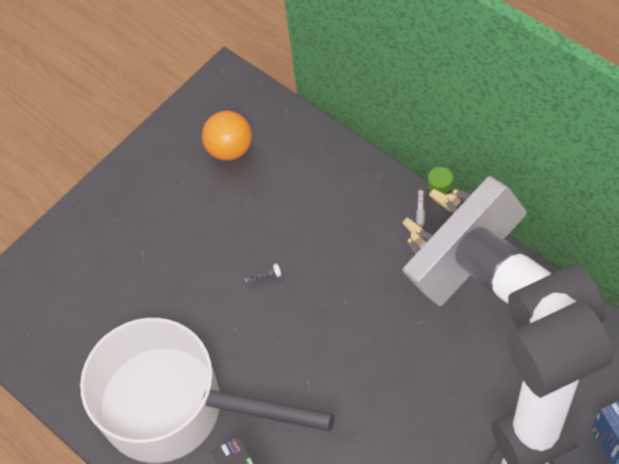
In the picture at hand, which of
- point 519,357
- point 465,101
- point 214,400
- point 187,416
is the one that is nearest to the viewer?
point 519,357

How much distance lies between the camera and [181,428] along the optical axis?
53.49 inches

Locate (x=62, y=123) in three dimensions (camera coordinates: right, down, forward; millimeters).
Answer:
(-624, -275, 2735)

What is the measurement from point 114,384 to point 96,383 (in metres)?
0.045

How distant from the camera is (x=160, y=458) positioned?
1423mm

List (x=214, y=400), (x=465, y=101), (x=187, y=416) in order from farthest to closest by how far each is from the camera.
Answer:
(x=465, y=101) > (x=187, y=416) > (x=214, y=400)

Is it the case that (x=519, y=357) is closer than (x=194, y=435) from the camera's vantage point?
Yes

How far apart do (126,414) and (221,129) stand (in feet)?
1.443

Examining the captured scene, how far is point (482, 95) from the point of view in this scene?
1648 mm

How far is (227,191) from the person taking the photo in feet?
5.359

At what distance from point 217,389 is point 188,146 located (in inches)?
16.49

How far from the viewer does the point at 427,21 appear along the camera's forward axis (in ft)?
5.268

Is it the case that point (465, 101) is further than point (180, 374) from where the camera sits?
Yes

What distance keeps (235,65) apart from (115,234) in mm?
349

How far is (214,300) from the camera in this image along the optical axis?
1.548 meters

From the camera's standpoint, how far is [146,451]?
1.393 m

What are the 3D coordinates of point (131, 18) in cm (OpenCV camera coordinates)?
(-47.5, -56.8, 288.4)

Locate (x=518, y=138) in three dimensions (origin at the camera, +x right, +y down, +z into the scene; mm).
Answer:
(322, -144, 1666)

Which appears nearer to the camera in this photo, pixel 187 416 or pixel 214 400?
pixel 214 400

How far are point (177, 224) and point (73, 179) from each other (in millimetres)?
1112

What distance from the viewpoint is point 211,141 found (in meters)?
1.613

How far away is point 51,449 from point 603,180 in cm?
134.0

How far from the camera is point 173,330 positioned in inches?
57.04
